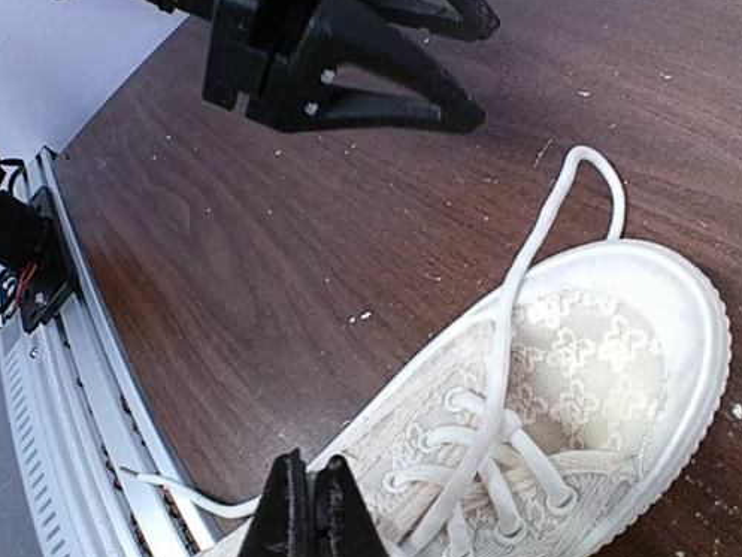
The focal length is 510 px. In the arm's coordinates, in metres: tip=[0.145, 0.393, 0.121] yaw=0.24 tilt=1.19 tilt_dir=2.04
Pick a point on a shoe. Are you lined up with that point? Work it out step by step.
Shoe: pixel (497, 480)
Spot straight below the gripper: (399, 496)
Offset right in the picture ≈ 0.026 m
Offset up in the picture ≈ 0.001 m
Picture right, in the arm's axes = (cos(yaw), sin(yaw)) = (cos(0.24), sin(0.24)) = (0.971, 0.238)
Picture up, in the arm's axes = (-sin(yaw), cos(yaw)) = (-0.238, 0.971)
Move = offset right × picture right + offset up × picture up = 0.026 × (0.971, 0.238) + 0.001 × (-0.238, 0.971) = (0.025, 0.007) m
New position = tip + move = (0.145, 0.393) + (0.025, 0.007) = (0.170, 0.400) m
Distance to move = √(0.025² + 0.007²) = 0.026 m
Lined up (within 0.02 m)? 0.026 ≥ 0.02, so no
